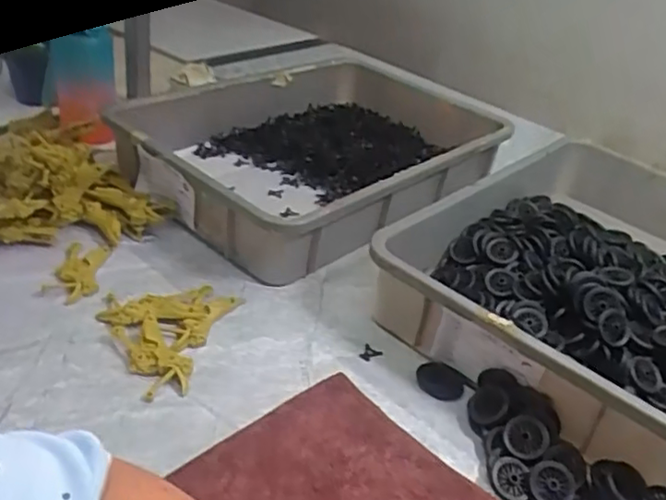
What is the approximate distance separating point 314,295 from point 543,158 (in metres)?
0.43

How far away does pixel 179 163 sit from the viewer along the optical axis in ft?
2.58

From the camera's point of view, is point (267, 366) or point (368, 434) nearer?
point (368, 434)

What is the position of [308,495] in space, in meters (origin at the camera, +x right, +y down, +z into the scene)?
(-0.020, 0.197, 0.517)

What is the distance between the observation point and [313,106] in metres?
1.30

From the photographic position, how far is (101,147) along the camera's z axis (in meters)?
0.99

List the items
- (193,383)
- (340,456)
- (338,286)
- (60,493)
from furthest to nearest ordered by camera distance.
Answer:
1. (338,286)
2. (193,383)
3. (340,456)
4. (60,493)

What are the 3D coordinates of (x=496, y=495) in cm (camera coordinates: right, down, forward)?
(13.8, 20.7, 54.2)

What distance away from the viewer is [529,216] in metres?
0.87

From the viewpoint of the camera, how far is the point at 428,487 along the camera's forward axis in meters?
0.54

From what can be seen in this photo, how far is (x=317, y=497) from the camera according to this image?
0.52 m

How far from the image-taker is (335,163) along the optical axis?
101.6 cm

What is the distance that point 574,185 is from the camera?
1055 mm

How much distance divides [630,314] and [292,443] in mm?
397

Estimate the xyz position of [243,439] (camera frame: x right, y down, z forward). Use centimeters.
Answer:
(-7.7, 16.3, 55.4)

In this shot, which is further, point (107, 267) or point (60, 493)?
point (107, 267)

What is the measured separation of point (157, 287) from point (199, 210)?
11.9 centimetres

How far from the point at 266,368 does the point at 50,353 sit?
0.21 m

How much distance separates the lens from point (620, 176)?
104.6 centimetres

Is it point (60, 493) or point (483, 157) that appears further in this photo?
point (483, 157)

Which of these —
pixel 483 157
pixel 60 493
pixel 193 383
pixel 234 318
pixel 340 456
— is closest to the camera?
pixel 60 493

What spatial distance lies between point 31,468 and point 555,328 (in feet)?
1.75

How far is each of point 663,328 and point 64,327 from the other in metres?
0.63
